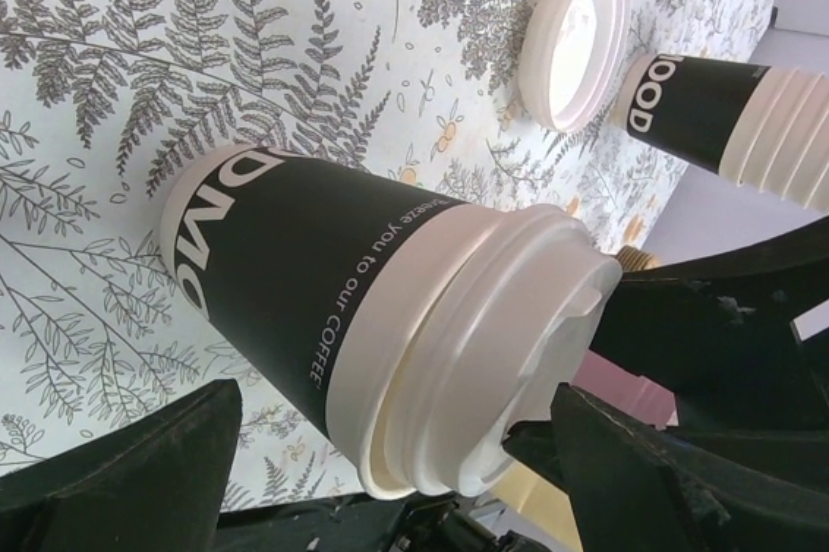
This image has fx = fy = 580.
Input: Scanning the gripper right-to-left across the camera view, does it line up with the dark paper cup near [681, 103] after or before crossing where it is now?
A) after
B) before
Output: B
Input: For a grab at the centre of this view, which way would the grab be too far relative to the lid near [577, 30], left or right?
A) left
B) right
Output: A
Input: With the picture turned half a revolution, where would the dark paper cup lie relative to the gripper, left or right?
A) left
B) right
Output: A
